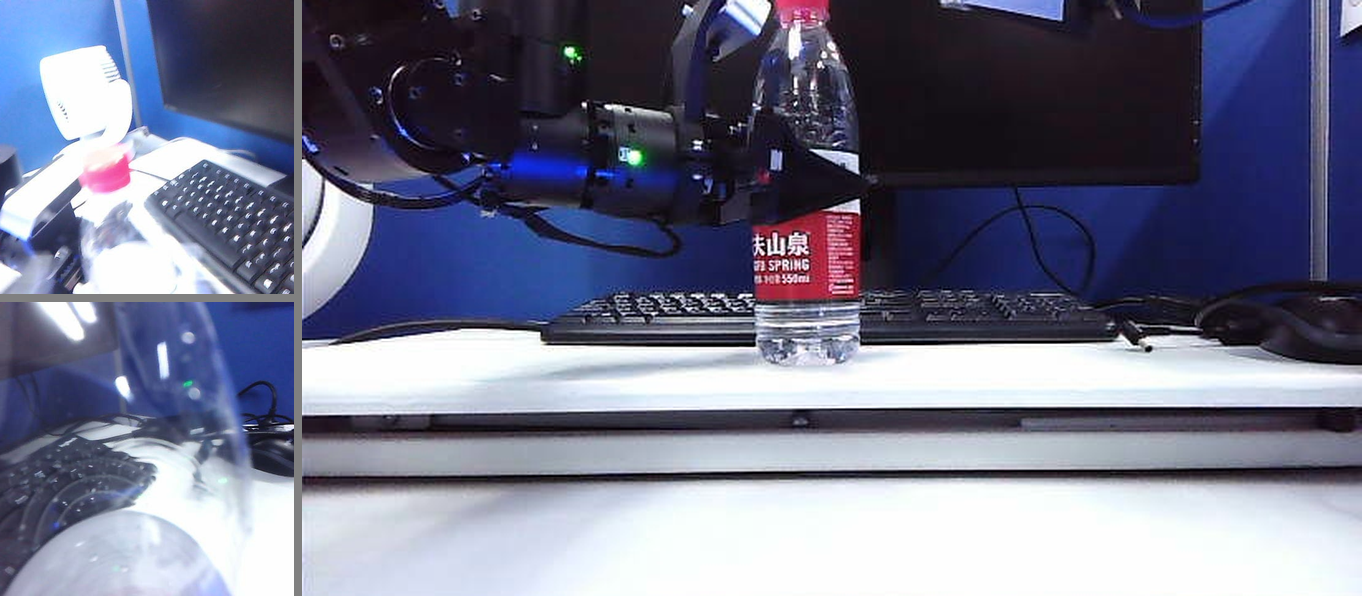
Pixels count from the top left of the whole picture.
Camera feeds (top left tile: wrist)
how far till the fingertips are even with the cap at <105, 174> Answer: 0.069 m
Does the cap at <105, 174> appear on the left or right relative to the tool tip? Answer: Left
